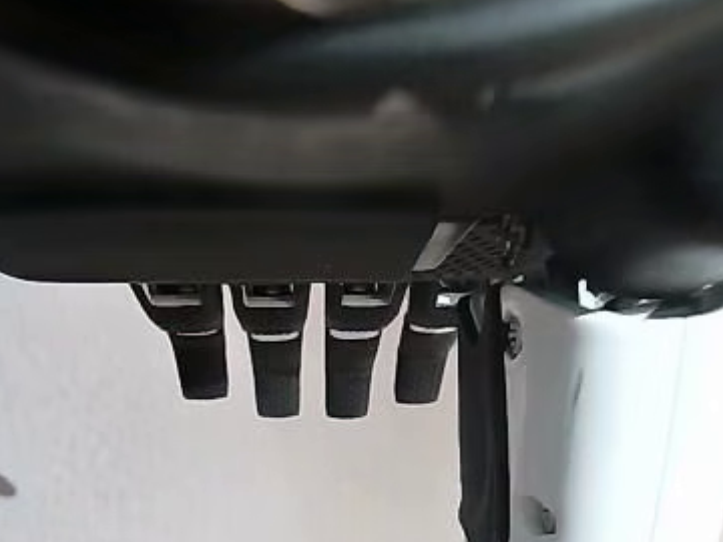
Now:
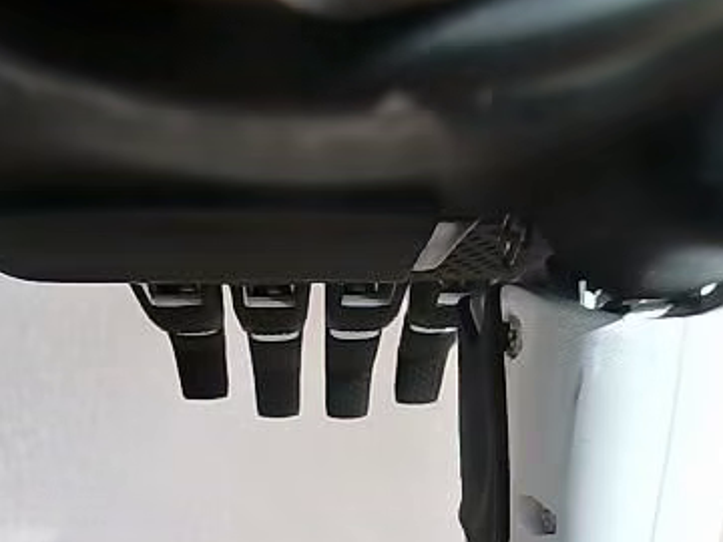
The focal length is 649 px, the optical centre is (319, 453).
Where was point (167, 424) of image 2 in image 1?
[284, 526]
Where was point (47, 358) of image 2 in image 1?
[195, 439]
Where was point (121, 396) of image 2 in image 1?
[250, 489]
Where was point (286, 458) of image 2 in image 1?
out of view
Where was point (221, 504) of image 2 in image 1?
out of view
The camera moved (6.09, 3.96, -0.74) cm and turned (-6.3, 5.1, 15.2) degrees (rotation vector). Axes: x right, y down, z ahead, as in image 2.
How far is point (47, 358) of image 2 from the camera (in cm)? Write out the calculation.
Match in image 1: (195, 439)
Lens distortion: small
With the camera's turn undone = (195, 439) rotated by (6.3, -5.1, -15.2) degrees = (125, 409)
Shift in x = 125 − 47 = 78 px
Pixels from centre = 125 − 319 = -194 px
Depth = (focal length × move right − pixels from centre × move ahead) ÷ shift = (649 × 6.09 − (-194) × (-0.74)) ÷ 78 = (3952.41 − 143.56) ÷ 78 = 3808.85 ÷ 78 = 48.8 cm
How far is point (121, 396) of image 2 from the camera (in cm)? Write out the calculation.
Match in image 1: (250, 489)
Lens distortion: small
With the camera's turn undone = (250, 489) rotated by (6.3, -5.1, -15.2) degrees = (194, 443)
Shift in x = 194 − 121 = 73 px
Pixels from centre = 194 − 319 = -125 px
Depth = (focal length × move right − pixels from centre × move ahead) ÷ shift = (649 × 6.09 − (-125) × (-0.74)) ÷ 73 = (3952.41 − 92.5) ÷ 73 = 3859.91 ÷ 73 = 52.9 cm
